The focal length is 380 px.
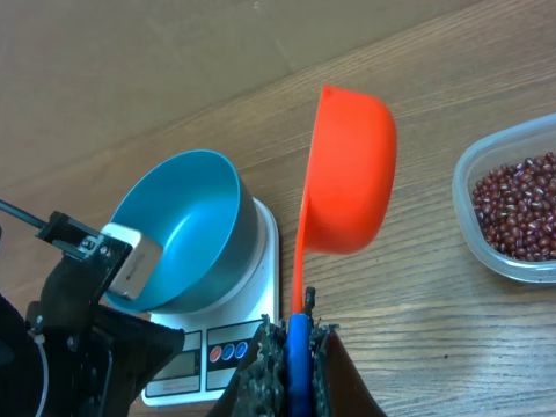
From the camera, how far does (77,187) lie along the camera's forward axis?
705 millimetres

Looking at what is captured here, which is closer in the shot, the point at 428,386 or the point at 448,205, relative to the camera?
the point at 428,386

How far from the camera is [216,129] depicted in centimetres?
58.6

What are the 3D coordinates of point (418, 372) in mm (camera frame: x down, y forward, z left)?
(128, 286, -110)

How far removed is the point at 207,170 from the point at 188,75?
9.84 inches

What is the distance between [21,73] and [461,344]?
0.689m

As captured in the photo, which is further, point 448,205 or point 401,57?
point 401,57

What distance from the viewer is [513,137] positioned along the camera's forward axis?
10.53 inches

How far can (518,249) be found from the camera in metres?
0.250

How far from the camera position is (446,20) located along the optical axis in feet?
1.529

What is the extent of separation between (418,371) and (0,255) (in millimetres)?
740

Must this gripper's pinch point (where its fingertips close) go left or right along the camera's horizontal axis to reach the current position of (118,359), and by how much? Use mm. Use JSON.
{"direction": "left", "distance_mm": 101}

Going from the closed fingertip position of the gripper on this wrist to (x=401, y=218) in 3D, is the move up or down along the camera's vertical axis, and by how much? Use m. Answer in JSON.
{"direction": "up", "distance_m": 0.025}

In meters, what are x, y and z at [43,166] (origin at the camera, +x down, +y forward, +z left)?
(-0.084, 0.783, 0.465)

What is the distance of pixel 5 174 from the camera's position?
81.1cm

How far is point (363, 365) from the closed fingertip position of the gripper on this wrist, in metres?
0.244

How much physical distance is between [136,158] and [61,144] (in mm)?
175

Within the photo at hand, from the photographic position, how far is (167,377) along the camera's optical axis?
378 mm

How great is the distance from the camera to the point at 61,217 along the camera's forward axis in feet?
0.815

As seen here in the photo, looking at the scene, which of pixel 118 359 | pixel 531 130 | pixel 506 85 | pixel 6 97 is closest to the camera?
pixel 118 359

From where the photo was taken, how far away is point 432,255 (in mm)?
326

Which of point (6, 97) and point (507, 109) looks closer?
point (507, 109)

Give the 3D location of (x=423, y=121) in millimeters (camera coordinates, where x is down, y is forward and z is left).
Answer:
(-97, 405, -161)

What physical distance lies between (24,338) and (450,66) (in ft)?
1.523

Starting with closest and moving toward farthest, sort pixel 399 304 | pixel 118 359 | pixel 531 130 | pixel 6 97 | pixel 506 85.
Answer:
1. pixel 118 359
2. pixel 531 130
3. pixel 399 304
4. pixel 506 85
5. pixel 6 97

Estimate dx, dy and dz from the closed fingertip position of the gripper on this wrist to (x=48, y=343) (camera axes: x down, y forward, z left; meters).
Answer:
(0.043, 0.132, 0.139)

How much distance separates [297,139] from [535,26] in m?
0.302
